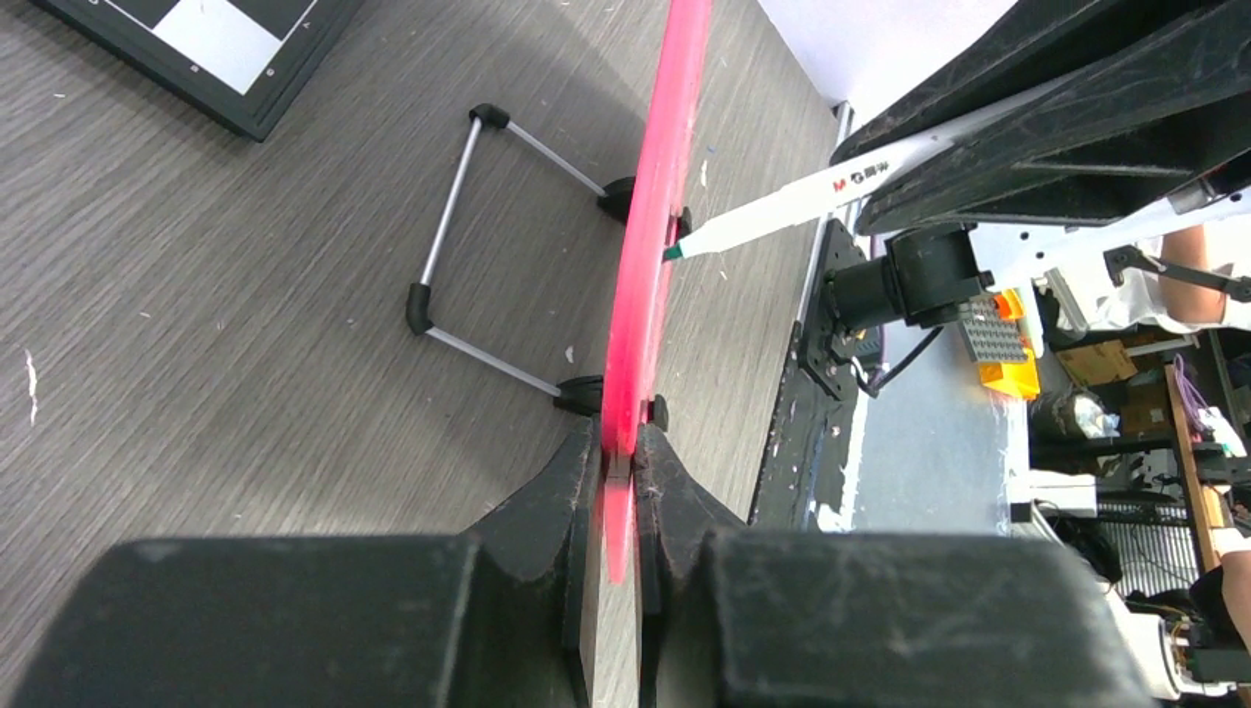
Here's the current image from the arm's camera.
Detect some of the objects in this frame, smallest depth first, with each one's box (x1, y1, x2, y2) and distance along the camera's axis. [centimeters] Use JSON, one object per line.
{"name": "black flat box", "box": [31, 0, 361, 142], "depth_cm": 27.0}
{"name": "orange plastic object", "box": [978, 347, 1040, 400], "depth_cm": 92.7}
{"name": "cardboard box", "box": [1120, 403, 1171, 435], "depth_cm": 340.4}
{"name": "cardboard box", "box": [1056, 341, 1137, 386], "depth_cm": 387.5}

